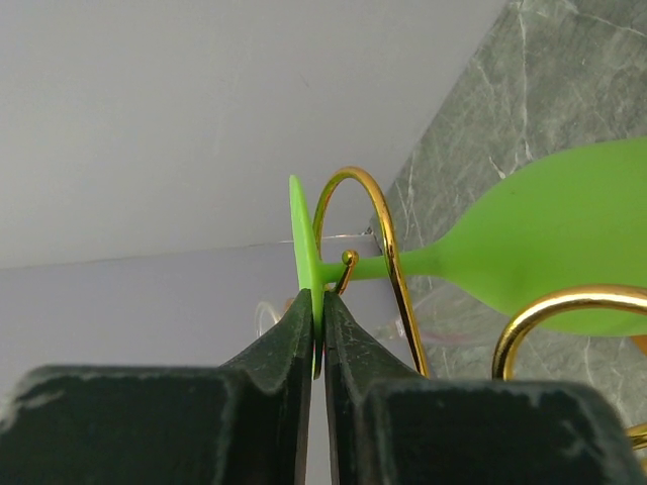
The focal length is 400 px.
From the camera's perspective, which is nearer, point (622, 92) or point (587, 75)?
point (622, 92)

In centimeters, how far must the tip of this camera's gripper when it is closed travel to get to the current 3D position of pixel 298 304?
2.9

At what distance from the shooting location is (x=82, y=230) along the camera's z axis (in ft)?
1.776

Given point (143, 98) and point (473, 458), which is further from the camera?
point (143, 98)

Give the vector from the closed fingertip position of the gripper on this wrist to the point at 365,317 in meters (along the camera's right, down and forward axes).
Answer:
(0.072, 0.105, 0.527)

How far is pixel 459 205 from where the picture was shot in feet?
1.766

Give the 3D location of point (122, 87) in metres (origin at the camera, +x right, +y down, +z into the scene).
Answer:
(-0.206, -0.163, 0.404)

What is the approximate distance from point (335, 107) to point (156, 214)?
0.956 ft

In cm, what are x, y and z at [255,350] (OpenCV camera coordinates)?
(-1.5, 2.3, 8.8)

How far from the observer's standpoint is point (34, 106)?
39.2cm

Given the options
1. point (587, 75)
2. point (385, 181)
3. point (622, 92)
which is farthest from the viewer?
point (385, 181)

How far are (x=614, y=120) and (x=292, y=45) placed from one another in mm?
321

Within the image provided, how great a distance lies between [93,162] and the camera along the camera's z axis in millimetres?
463

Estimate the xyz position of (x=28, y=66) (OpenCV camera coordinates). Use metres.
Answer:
(-0.272, -0.166, 0.362)

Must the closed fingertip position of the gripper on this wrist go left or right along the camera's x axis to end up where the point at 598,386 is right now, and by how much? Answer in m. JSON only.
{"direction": "right", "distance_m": 0.271}

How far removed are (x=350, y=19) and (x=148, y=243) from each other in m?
0.423

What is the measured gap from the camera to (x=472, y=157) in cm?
51.2

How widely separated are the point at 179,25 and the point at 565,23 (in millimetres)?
378

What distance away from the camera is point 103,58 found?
0.375 meters

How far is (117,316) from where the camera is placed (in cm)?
55.4

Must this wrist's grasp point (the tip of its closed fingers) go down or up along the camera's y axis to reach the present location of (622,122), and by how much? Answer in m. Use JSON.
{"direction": "up", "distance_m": 0.128}

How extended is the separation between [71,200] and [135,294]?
0.527 feet

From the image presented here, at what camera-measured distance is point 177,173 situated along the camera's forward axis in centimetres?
51.6

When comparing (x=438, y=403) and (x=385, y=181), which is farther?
(x=385, y=181)

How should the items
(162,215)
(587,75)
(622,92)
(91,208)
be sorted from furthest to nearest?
(162,215) > (91,208) > (587,75) > (622,92)

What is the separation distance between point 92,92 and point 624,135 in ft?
1.672

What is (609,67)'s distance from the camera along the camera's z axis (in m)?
0.357
